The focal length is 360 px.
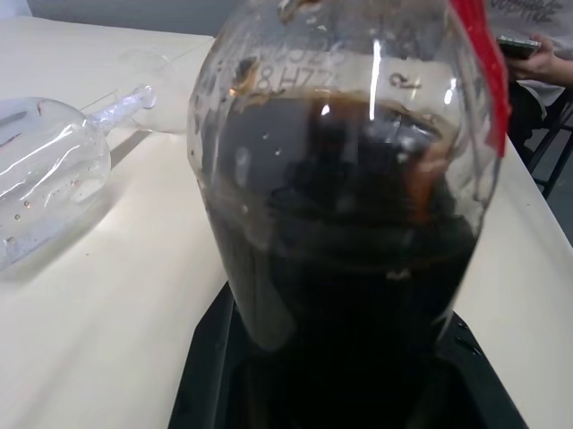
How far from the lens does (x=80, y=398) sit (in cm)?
12.9

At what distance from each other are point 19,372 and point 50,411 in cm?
2.4

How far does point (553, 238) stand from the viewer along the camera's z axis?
212 mm

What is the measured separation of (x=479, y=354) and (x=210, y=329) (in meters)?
0.050

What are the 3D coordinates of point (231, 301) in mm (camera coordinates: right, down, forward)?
(-11, 17, 68)

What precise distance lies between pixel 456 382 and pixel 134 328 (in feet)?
0.440

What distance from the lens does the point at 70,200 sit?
0.178 metres

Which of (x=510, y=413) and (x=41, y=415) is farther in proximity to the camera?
(x=41, y=415)

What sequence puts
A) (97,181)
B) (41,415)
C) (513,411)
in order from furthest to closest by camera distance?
(97,181), (41,415), (513,411)

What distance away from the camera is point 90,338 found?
149 millimetres

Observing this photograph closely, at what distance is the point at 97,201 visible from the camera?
0.220 m

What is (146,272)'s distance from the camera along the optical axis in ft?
0.585

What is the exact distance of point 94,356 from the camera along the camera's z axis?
0.142m

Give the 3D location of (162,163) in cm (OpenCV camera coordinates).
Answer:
(-8.9, -3.7, 25.5)

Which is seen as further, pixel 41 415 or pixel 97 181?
pixel 97 181

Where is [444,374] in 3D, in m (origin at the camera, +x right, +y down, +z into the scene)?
(0.029, 0.029, 0.063)

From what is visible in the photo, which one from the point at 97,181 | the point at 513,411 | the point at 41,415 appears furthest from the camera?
the point at 97,181

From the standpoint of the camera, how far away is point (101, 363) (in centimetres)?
14.0

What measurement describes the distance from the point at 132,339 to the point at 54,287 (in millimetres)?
54

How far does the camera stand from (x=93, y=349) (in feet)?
0.475

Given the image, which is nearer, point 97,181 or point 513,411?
point 513,411

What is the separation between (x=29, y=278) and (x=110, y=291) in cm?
4.3

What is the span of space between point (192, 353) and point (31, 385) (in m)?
0.116
